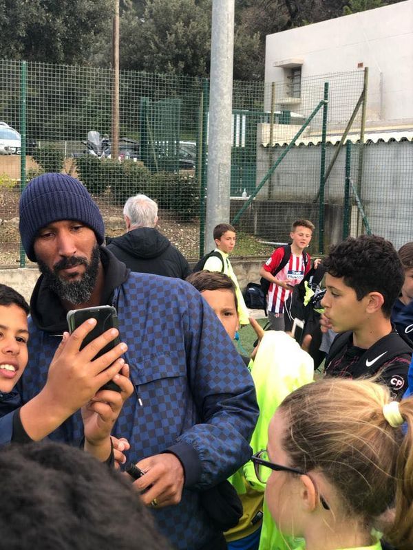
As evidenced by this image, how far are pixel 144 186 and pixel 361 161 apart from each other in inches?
165

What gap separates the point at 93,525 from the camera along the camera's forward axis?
23.9 inches

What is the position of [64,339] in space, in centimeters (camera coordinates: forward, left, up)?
(144, 32, -15)

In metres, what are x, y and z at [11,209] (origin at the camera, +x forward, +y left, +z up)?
(9.77, 2.99, 1.01)

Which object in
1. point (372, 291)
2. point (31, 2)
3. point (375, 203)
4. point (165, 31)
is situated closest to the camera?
point (372, 291)

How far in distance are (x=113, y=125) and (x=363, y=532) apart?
30.3 feet

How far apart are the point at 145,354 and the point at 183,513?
48 centimetres

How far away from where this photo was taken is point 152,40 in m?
28.8

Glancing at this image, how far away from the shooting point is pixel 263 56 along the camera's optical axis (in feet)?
99.8

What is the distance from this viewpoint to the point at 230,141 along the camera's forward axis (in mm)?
8281

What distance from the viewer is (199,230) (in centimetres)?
1055

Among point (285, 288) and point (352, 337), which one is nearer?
point (352, 337)

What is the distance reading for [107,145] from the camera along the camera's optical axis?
404 inches

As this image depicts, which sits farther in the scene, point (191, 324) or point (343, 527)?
point (191, 324)

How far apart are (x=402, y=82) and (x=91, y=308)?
19395 millimetres

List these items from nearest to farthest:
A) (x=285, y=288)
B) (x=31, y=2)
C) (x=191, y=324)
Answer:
(x=191, y=324) → (x=285, y=288) → (x=31, y=2)

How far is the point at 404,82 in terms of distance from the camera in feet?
62.0

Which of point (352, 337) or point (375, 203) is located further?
point (375, 203)

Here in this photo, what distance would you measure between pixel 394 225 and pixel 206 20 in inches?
804

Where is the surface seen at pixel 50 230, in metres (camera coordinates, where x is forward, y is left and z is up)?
(2.06, 0.50, 0.14)

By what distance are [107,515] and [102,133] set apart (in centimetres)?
998

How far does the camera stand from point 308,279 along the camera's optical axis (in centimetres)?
698

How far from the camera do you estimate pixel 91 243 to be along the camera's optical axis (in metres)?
2.10
